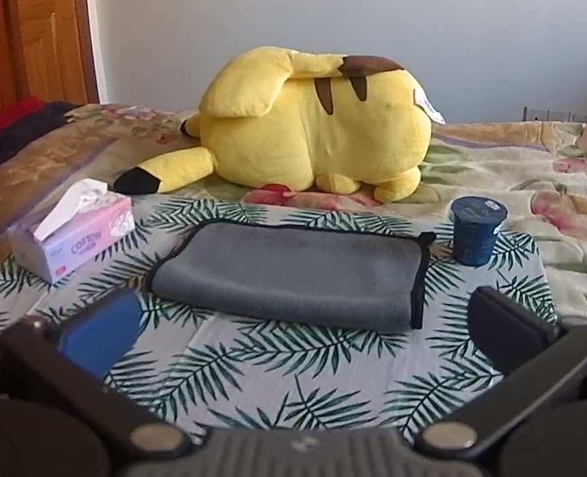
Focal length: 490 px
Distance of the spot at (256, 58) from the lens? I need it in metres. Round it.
about 0.77 m

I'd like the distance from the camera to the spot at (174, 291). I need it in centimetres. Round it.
about 53 cm

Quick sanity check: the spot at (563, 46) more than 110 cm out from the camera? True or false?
true

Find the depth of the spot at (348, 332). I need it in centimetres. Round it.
about 49 cm

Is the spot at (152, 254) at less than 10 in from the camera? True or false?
false

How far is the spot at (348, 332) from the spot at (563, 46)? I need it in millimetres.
about 1498 mm

